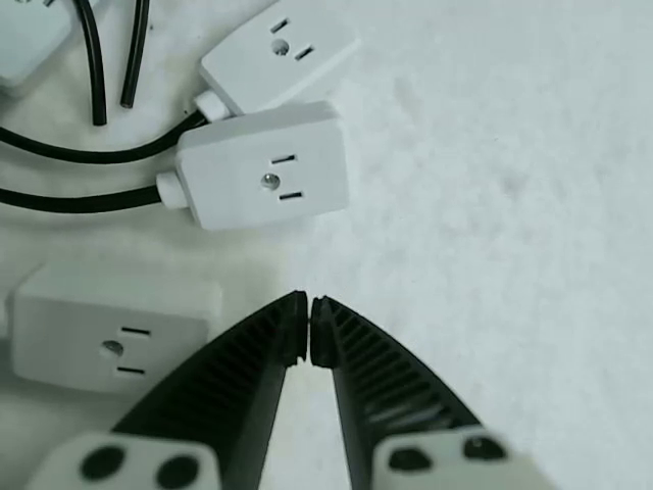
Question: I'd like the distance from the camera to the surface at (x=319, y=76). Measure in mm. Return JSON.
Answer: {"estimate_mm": 142}

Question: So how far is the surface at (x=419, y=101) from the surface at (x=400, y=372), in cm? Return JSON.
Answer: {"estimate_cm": 11.1}

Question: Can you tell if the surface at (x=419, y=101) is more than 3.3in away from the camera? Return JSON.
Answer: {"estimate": true}

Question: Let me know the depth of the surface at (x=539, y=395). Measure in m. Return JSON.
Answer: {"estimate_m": 0.159}

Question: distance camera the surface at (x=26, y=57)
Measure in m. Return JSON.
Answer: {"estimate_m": 0.128}

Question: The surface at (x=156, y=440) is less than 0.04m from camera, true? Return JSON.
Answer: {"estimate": false}

